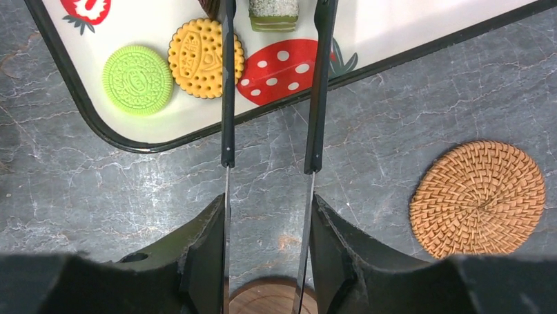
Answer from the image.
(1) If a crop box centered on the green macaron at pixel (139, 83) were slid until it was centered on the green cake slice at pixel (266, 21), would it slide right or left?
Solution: right
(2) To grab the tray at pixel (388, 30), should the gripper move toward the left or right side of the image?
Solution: right
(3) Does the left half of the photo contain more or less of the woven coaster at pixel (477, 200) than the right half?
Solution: less
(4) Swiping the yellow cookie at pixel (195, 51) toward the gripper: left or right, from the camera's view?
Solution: right
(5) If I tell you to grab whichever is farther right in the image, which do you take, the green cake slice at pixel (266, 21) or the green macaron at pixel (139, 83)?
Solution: the green cake slice
